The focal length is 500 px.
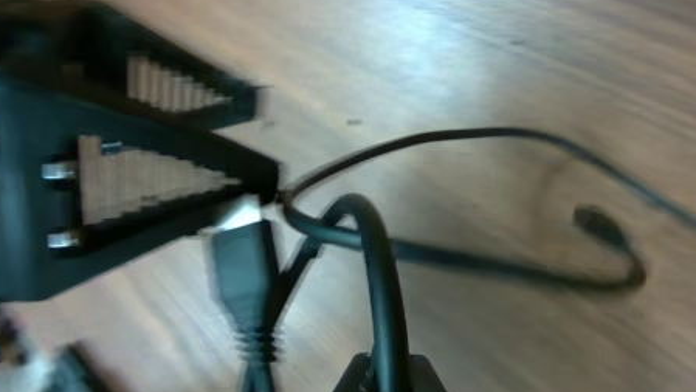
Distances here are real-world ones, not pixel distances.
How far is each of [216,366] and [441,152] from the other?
273 millimetres

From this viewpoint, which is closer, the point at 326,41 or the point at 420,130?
the point at 420,130

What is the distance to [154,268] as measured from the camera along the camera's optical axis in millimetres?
491

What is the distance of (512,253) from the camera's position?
30.1cm

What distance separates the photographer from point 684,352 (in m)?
0.250

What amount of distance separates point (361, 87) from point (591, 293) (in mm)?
205

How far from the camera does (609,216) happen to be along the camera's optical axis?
271 mm

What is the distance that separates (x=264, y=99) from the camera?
0.414m

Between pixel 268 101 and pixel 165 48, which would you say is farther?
pixel 268 101

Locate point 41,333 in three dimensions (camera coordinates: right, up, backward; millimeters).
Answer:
(-347, -157, -602)

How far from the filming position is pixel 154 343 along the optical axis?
49.1 cm

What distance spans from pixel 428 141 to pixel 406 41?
7.2cm

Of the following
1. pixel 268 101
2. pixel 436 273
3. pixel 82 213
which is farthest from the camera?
pixel 268 101

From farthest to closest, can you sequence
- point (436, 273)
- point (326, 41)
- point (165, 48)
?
point (326, 41) > point (436, 273) > point (165, 48)

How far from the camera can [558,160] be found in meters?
0.286

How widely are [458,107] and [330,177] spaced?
10.9cm

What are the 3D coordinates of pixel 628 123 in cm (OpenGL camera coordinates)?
(15.6, 4.1, -26.5)

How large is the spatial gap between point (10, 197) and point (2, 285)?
2.6 cm

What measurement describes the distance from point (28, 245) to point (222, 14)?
0.348 metres

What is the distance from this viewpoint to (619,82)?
26.8 cm

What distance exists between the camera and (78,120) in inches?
5.22

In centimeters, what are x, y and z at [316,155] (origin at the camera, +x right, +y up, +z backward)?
(-2.2, 3.0, -38.5)

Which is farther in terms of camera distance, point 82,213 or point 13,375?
point 13,375
